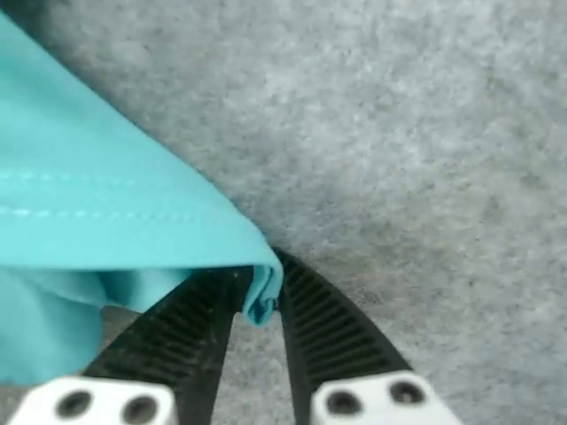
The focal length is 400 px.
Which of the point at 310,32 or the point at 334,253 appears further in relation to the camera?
the point at 334,253

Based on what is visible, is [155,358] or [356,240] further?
[356,240]

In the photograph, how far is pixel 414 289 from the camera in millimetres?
125

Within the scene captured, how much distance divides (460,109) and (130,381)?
0.319 feet

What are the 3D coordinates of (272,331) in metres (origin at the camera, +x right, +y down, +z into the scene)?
(-0.002, 0.041, 0.134)

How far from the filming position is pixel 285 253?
0.391 feet

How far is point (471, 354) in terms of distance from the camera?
13.5 centimetres

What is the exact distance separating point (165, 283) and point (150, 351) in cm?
3.7

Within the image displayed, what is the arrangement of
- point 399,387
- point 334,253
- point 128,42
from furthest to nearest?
point 334,253 → point 128,42 → point 399,387

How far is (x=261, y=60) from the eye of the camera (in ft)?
0.322

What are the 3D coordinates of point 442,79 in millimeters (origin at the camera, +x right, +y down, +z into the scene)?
(40, -32, 98)

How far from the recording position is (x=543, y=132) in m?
0.102

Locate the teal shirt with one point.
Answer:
(98, 212)

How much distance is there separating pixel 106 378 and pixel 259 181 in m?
0.059

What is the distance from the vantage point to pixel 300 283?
111 millimetres

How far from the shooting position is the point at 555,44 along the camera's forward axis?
93 mm

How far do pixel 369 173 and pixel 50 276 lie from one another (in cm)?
9.5

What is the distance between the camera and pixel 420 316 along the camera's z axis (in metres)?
0.129
